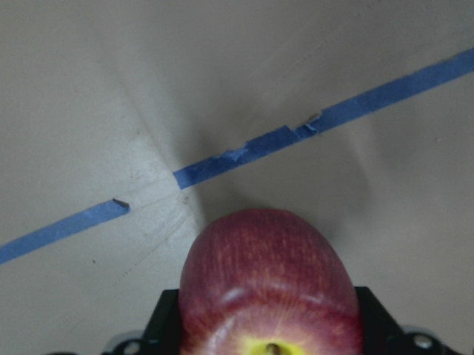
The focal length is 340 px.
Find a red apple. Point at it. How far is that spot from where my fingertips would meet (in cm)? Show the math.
Where the fingertips would meet: at (263, 301), depth ~ 16.0 cm
Red apple: at (267, 288), depth ~ 11.7 cm
Ahead = object depth - fingertip depth = 11.7 - 16.0 = -4.3 cm
Right of the fingertips ~ -0.2 cm
Down from the fingertips ~ -2.0 cm
Total distance = sqrt(ahead**2 + right**2 + down**2) = sqrt((-4.3)**2 + (-0.2)**2 + (-2.0)**2) = 4.7 cm
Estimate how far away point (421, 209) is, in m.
0.169
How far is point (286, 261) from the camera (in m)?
0.122
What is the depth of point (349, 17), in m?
0.135
